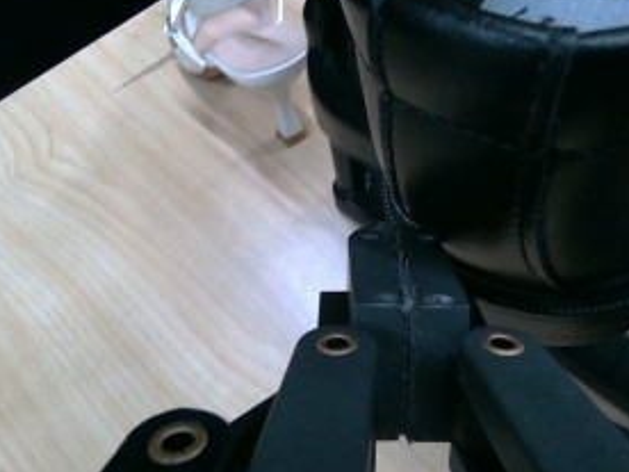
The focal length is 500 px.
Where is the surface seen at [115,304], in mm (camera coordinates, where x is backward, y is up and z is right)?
(-284, -38, -110)

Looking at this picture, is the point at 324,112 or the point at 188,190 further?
the point at 188,190

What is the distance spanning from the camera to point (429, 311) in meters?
0.078

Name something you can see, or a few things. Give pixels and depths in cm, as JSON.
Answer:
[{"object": "sandal", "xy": [238, 23], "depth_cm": 30.5}]

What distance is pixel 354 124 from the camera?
7.04 inches

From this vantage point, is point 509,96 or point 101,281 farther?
point 101,281

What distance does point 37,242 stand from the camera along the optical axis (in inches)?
12.55

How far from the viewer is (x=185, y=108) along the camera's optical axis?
362 millimetres

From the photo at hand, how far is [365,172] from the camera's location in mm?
273

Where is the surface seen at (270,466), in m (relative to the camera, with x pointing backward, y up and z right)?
(-0.051, -0.024, -0.005)

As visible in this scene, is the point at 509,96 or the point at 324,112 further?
the point at 324,112

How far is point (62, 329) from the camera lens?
11.08 inches

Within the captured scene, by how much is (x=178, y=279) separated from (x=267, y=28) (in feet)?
0.507

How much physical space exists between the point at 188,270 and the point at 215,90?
15.0cm

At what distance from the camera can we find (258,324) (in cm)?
26.0

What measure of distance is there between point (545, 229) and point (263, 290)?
208mm

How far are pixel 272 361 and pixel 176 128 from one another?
18.7cm

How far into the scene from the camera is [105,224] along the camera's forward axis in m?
0.317
